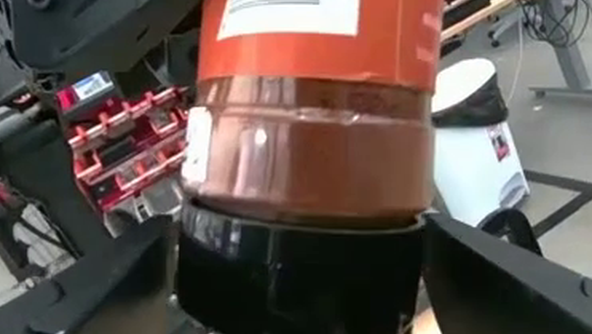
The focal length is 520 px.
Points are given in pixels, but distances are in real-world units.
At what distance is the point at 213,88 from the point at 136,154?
2188mm

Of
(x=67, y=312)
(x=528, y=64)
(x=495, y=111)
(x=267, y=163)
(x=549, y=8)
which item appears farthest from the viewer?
(x=528, y=64)

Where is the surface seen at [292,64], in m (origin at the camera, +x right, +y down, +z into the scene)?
(-0.001, -0.018, 0.088)

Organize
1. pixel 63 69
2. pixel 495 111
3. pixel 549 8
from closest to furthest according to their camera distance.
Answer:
pixel 63 69
pixel 495 111
pixel 549 8

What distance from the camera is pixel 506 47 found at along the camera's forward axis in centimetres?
428.5

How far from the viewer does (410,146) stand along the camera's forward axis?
92 millimetres

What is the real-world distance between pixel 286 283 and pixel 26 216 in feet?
1.575

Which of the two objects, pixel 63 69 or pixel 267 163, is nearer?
pixel 267 163

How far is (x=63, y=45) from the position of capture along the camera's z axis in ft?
0.400

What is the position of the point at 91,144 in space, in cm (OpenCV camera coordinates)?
(-87.0, -9.4, 211.7)

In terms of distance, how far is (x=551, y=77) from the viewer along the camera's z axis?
334.0cm

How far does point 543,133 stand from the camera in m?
2.846

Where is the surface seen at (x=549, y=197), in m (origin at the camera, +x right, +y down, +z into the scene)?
(1.065, 0.125, 2.295)

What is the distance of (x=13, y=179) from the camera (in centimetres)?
46.3

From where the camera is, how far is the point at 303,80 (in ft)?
0.289

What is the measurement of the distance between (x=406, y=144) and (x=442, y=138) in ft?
7.040

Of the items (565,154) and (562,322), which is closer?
(562,322)

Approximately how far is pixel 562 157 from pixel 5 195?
101.22 inches

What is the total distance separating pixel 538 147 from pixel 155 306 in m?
2.924

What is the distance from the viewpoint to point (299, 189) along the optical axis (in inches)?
3.42

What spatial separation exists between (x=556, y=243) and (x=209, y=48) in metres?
2.176

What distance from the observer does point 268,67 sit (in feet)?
0.292

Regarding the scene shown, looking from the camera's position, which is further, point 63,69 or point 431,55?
point 63,69
